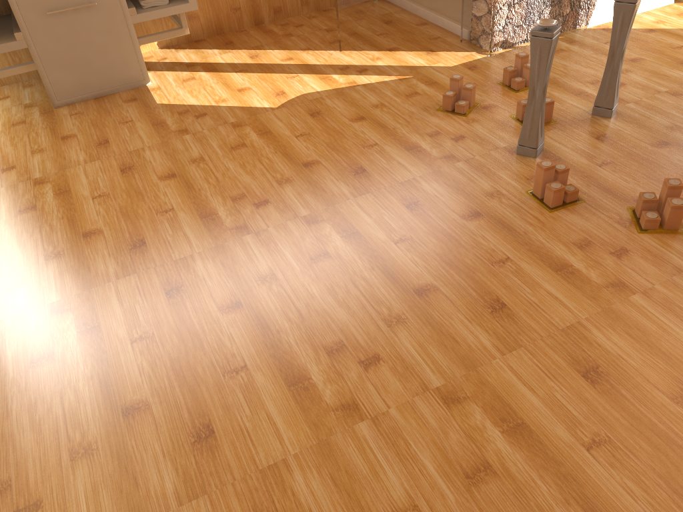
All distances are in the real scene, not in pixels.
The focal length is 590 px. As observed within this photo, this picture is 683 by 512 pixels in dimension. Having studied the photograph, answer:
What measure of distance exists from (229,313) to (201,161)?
0.91m

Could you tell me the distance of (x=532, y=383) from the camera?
4.65 feet

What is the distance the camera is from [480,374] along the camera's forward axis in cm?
145

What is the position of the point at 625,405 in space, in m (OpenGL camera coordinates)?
(0.65, -0.34, -1.35)

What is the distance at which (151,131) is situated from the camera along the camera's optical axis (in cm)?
262

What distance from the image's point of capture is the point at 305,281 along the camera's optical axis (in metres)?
1.77

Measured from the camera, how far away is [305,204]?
2.08 m

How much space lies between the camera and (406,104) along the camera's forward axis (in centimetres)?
262

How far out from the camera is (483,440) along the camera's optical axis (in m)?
1.31

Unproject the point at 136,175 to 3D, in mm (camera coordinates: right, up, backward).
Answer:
(-812, 321, -2341)

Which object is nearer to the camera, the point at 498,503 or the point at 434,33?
the point at 498,503

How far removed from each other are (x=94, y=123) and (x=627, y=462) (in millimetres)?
2533

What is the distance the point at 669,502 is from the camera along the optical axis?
1.17 meters

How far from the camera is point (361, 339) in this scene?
5.15 ft

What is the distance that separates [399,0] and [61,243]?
2.58m

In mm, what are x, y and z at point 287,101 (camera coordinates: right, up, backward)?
(-253, 720, -2748)

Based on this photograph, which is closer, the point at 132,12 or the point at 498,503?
the point at 498,503

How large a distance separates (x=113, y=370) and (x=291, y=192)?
90cm

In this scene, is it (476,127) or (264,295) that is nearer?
(264,295)

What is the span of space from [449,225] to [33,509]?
1.36 m

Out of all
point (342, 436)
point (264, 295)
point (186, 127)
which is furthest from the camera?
point (186, 127)

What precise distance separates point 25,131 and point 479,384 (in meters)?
2.39

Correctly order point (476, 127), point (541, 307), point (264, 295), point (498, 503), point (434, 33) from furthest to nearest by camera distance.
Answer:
point (434, 33)
point (476, 127)
point (264, 295)
point (541, 307)
point (498, 503)
